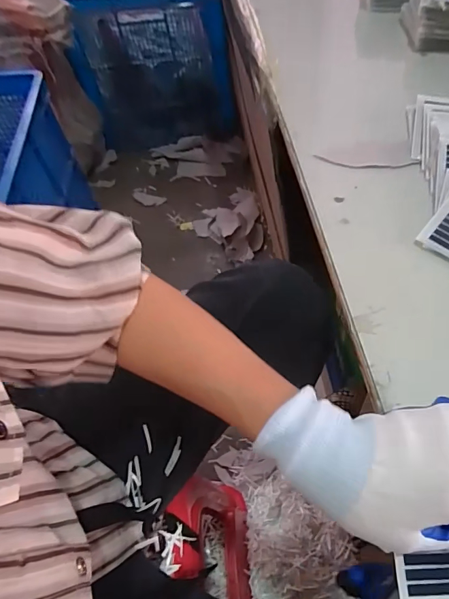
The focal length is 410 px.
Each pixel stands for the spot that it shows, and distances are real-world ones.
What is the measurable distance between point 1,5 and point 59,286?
1297 mm

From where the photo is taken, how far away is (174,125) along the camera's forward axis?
1.87 metres

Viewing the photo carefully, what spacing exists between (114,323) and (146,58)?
166.8 centimetres

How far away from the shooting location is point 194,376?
0.26 m

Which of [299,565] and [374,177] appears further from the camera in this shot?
[299,565]

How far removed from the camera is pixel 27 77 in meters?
1.22

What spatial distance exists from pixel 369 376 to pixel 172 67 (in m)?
1.69

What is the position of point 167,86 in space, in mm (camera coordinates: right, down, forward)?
(-169, -757, 1765)

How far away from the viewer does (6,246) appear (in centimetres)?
24.5

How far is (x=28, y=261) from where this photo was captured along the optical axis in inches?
9.86

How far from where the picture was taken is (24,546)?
0.23 m

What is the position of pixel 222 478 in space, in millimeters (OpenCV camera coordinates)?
(3, 467, 989)

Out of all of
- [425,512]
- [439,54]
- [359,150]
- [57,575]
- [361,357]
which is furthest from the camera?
[439,54]

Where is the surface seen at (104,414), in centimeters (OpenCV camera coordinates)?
(-11.4, 12.5, 43.1)

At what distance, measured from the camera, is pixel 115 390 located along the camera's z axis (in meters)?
0.44

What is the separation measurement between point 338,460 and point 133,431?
0.28 metres

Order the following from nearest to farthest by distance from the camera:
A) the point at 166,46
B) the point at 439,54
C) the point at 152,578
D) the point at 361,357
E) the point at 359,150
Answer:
the point at 361,357
the point at 152,578
the point at 359,150
the point at 439,54
the point at 166,46

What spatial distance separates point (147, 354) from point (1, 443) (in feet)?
0.31

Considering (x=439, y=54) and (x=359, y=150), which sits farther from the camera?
(x=439, y=54)

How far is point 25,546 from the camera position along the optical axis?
0.23 meters

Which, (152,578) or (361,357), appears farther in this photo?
(152,578)

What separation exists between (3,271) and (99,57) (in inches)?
65.53

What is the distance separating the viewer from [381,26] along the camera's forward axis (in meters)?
0.67
